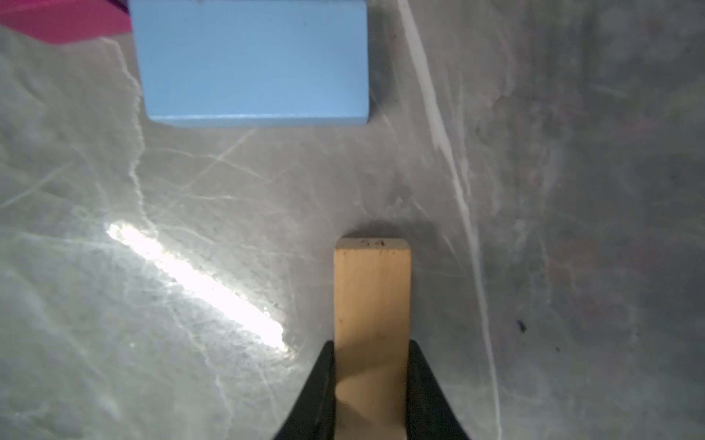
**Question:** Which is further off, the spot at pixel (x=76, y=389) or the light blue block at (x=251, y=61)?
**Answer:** The farther one is the spot at pixel (x=76, y=389).

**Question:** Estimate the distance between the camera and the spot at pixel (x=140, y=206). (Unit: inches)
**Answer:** It's roughly 3.3in from the lens.

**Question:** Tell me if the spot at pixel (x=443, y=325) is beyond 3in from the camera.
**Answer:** Yes

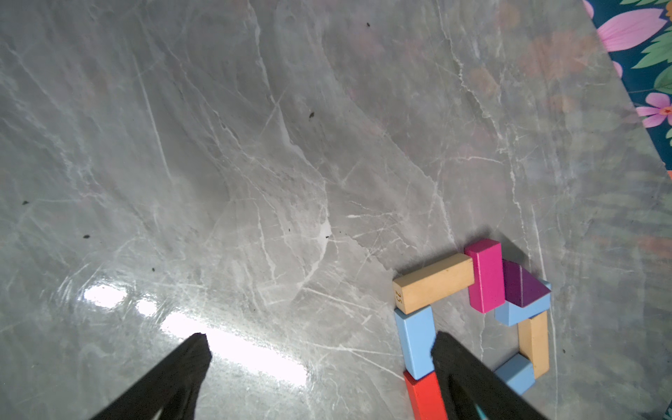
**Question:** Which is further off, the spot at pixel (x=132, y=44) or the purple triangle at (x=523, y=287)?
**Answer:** The farther one is the purple triangle at (x=523, y=287).

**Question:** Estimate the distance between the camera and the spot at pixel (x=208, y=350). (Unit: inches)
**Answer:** It's roughly 3.7in from the lens.

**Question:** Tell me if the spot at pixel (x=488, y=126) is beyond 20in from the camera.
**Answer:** No

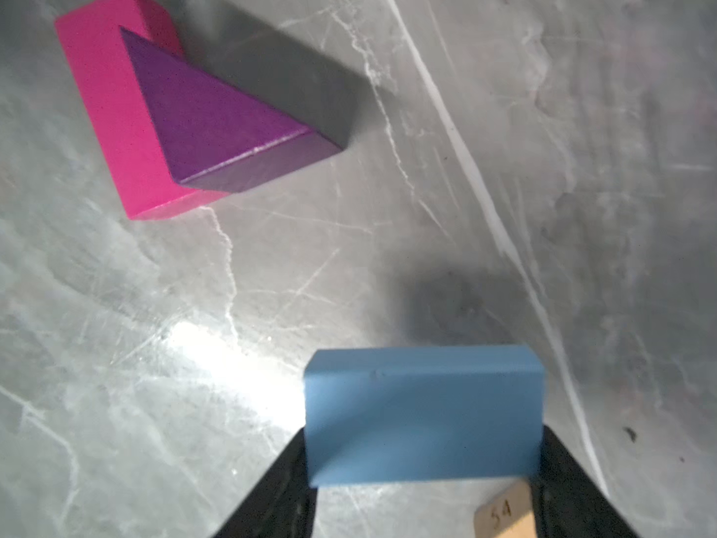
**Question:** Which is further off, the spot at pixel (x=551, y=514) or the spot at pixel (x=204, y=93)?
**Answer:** The farther one is the spot at pixel (x=204, y=93).

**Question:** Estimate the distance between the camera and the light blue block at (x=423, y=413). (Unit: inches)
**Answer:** It's roughly 3.2in from the lens.

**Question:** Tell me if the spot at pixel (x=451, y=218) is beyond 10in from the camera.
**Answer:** No

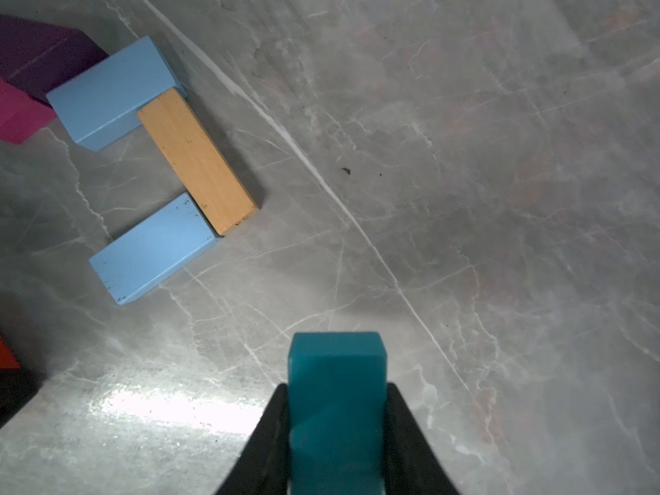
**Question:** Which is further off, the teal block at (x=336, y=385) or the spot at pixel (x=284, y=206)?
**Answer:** The farther one is the spot at pixel (x=284, y=206).

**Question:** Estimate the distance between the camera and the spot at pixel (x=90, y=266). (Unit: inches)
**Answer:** It's roughly 6.1in from the lens.

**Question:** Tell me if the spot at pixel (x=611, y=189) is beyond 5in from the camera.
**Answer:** Yes

